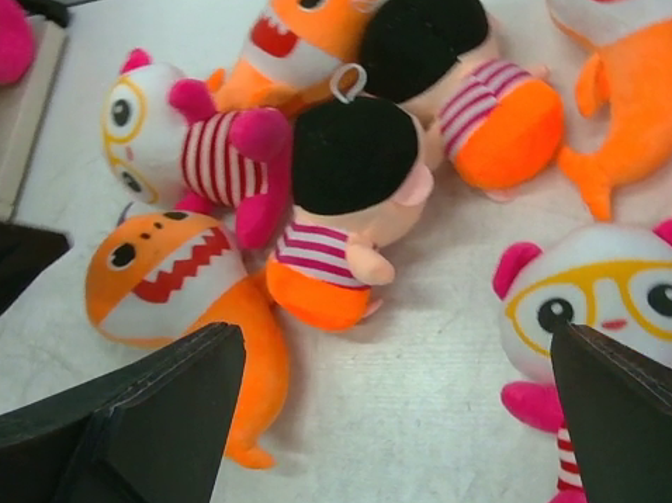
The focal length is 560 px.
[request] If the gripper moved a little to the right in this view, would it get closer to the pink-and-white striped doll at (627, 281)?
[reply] yes
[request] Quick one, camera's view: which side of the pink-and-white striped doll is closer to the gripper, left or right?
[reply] left
